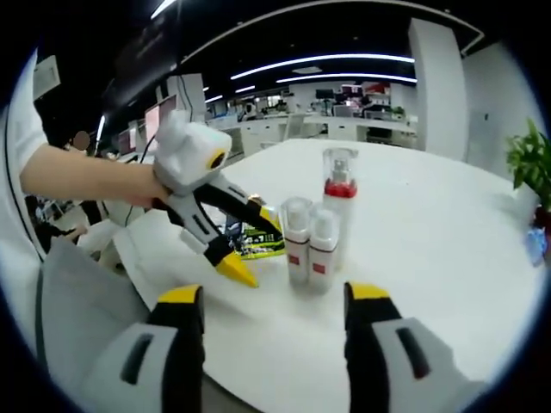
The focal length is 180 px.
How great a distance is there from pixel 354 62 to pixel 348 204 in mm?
6192

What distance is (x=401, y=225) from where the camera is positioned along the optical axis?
0.295 meters

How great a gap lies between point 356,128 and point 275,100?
3.896 meters

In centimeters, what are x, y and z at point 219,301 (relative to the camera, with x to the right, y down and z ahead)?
(-7.5, 13.3, 21.7)

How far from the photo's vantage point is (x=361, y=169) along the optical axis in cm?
56.8

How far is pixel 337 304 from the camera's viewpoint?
0.194m

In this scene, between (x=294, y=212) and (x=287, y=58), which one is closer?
(x=294, y=212)

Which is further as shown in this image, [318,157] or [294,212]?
[318,157]

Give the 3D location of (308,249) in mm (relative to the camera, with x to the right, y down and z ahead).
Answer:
(38, 48, 191)

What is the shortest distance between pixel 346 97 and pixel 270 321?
5.140 meters

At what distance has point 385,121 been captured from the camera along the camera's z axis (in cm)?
241.7

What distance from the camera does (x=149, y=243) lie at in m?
0.348

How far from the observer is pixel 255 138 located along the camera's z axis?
2.782 m

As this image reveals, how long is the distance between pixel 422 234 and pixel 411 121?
16.143 ft

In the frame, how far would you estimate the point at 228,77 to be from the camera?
4318 mm

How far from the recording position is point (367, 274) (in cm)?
22.4

